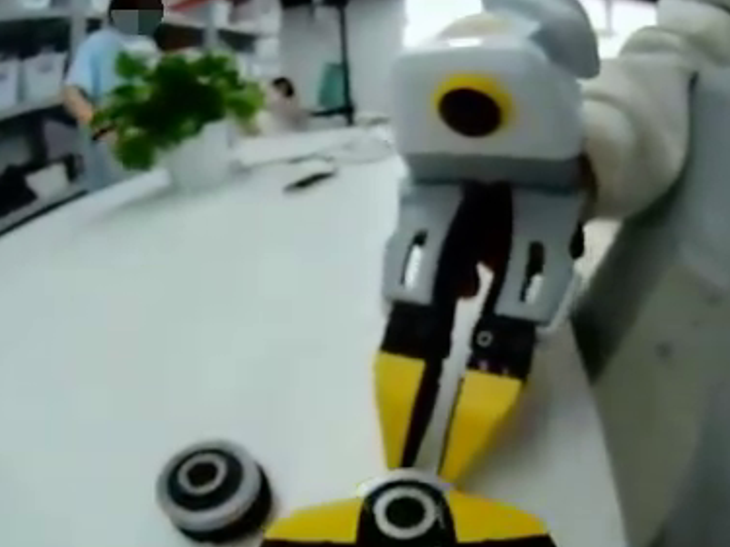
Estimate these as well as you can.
Check if the surface at [283, 487] is closer to camera than the potted plant @ [174, 113]. Return JSON.
Answer: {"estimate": true}
Check if the surface at [602, 314] is closer to camera than the surface at [479, 413]. Return JSON.
Answer: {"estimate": false}
Check if the surface at [606, 86] is closer to camera than the surface at [195, 281]. Return JSON.
Answer: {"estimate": true}
Check if the surface at [98, 26] is closer to camera than the surface at [298, 18]. Return JSON.
Answer: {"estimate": true}
If you stretched a string from the potted plant @ [174, 113] straight to the surface at [479, 413], how long would it be in centimeters? Return JSON.
Answer: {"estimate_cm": 74.8}
Measure the straight-line distance from the surface at [98, 26] to the surface at [298, 18]. Give it in centimeters. Return JSON.
Answer: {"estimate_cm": 303.8}
